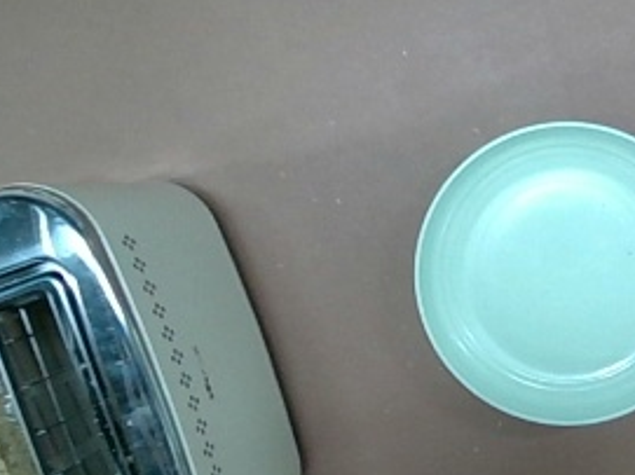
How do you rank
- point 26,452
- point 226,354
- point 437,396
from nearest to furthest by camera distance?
point 26,452, point 226,354, point 437,396

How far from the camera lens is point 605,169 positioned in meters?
0.568

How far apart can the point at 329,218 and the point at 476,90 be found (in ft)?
0.437

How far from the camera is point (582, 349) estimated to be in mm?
585

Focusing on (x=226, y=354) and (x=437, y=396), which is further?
(x=437, y=396)

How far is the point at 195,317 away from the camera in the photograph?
0.548 m

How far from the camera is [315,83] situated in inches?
24.64

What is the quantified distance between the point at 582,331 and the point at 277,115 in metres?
0.252

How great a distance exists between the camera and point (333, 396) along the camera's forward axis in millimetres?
640

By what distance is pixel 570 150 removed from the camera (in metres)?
0.570

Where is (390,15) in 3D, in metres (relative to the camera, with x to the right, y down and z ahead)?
(0.049, -0.149, 0.609)

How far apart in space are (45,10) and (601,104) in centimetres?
38.7

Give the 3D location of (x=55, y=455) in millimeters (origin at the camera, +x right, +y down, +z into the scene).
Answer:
(-130, 111, 495)

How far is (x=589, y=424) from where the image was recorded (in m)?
0.597

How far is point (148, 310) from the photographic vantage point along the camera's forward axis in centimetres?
49.7

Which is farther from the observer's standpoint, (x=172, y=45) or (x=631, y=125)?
(x=172, y=45)

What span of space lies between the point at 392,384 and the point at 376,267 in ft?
0.268

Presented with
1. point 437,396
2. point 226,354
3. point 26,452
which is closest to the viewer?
point 26,452

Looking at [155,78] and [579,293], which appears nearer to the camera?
[579,293]

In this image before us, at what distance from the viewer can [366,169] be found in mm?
622

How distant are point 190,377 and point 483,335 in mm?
197

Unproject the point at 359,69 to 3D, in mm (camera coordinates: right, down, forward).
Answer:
(30, -114, 618)

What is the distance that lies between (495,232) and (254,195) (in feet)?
0.553
